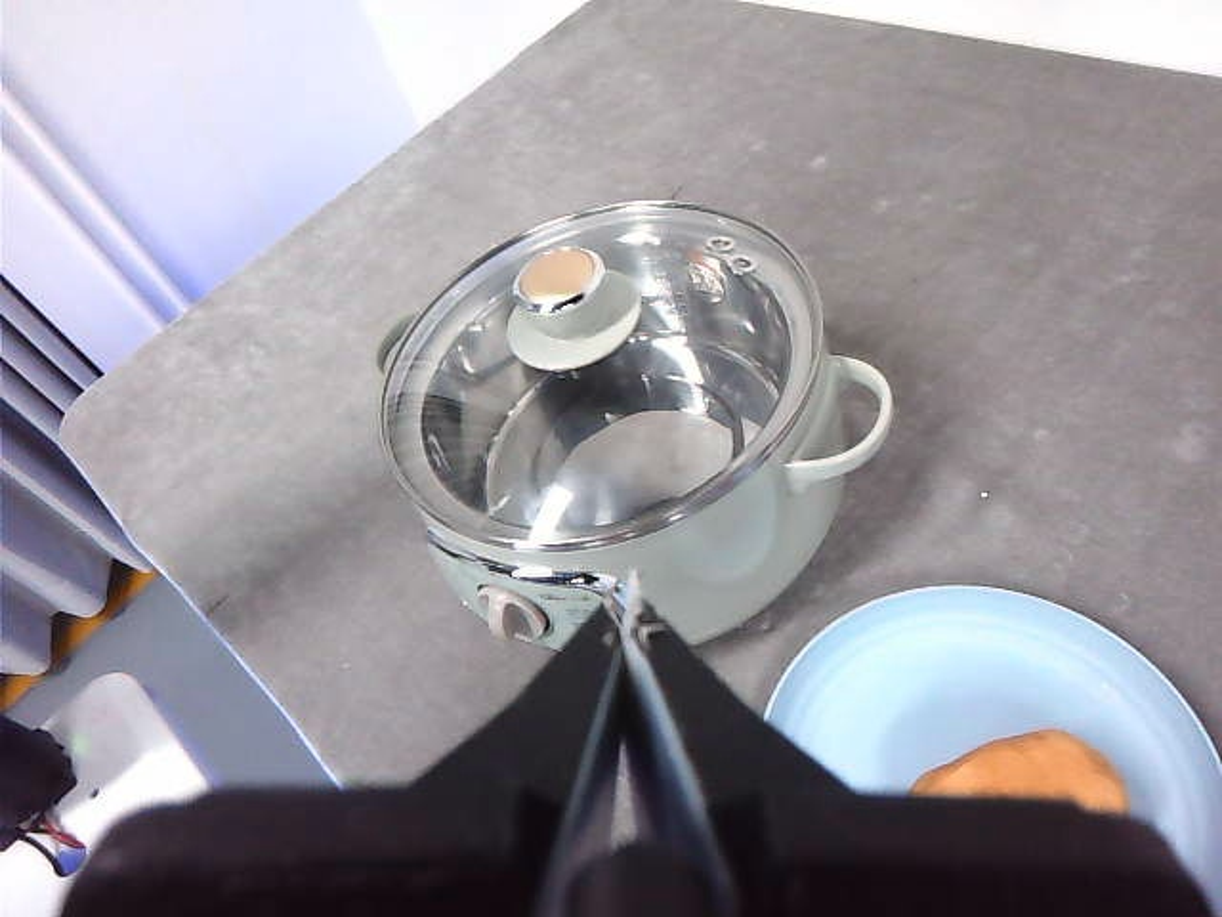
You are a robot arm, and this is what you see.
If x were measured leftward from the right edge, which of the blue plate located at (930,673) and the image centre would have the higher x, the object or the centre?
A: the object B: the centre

B: the centre

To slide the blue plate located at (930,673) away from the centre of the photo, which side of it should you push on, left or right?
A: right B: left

B: left

